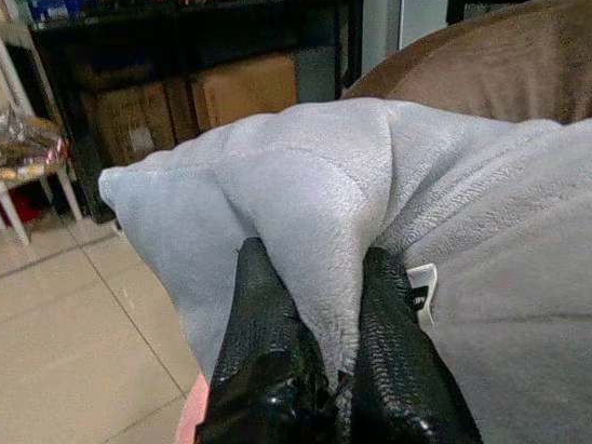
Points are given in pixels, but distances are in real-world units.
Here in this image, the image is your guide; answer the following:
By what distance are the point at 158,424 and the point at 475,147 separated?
3.118 feet

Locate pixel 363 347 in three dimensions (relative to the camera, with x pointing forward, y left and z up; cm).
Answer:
(6.0, -0.9, -1.7)

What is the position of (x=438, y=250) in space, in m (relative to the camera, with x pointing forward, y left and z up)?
(0.098, -0.032, -0.006)

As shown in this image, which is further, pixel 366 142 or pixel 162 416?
pixel 162 416

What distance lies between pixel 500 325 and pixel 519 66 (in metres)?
0.632

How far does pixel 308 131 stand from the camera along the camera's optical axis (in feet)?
0.348

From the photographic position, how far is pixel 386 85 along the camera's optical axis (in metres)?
0.596

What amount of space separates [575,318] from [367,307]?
0.123ft

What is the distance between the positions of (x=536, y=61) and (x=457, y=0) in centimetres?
42.4

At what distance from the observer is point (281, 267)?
7.1 centimetres

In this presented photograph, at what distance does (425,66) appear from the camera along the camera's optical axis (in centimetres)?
60.3

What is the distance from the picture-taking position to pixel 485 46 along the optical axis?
0.614 metres

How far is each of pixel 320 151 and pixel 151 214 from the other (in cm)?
6.6

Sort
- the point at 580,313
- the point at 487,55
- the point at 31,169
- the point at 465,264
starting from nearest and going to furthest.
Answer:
the point at 580,313, the point at 465,264, the point at 487,55, the point at 31,169

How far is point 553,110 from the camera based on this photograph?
601 millimetres

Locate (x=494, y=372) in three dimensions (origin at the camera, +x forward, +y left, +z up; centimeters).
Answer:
(7.8, -3.5, -2.7)

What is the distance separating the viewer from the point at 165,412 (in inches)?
35.71

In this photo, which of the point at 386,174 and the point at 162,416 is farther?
the point at 162,416

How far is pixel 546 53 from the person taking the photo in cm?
60.5

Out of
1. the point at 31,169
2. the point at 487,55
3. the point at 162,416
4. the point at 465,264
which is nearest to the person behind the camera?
the point at 465,264

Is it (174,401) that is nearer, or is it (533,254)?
(533,254)

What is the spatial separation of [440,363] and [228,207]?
6.4cm

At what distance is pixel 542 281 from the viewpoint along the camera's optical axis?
0.269ft
